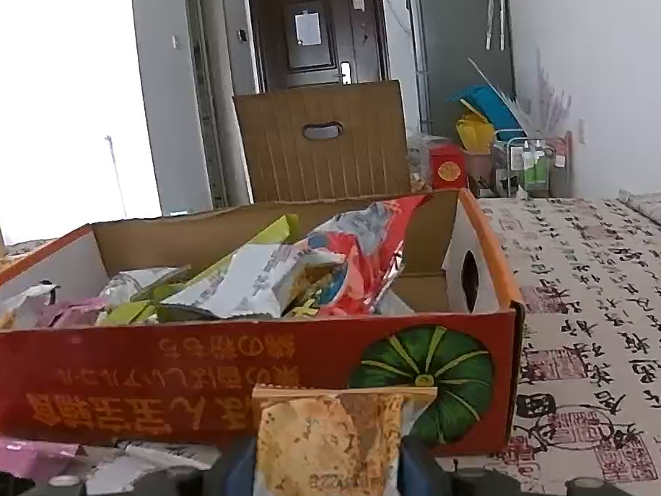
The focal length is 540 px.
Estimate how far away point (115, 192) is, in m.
2.788
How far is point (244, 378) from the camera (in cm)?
22.0
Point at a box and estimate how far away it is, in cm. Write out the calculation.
Pixel: (315, 144)
Opposite edges: (244, 150), (404, 137)
Size in the image = √((404 - 244)² + (150 - 137)²) = 161 px
Real size ≈ 37.1 cm
Distance = focal length × real size / size in the image = 540 × 37.1 / 161 = 124.4 cm
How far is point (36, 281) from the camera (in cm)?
36.9
